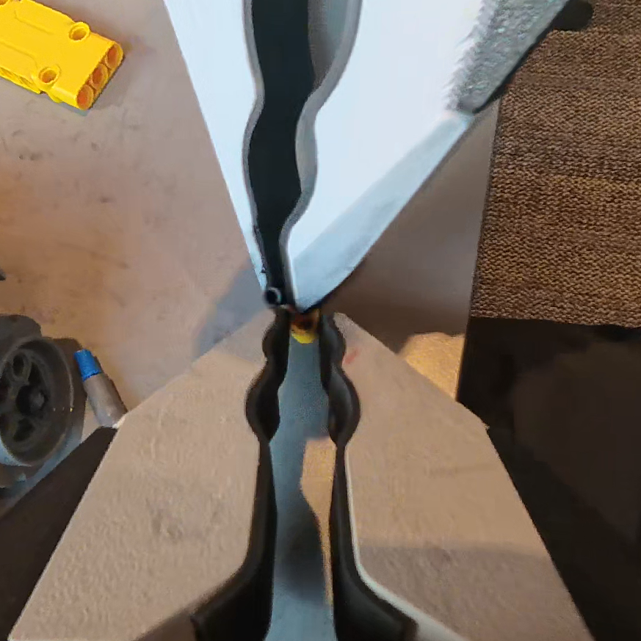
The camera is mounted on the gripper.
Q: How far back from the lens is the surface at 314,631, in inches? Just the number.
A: 5.2
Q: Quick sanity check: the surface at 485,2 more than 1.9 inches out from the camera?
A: yes
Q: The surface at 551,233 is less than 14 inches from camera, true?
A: no
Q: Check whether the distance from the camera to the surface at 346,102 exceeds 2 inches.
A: yes
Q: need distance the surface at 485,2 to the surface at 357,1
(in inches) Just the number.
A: 0.8
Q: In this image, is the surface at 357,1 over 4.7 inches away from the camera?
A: no
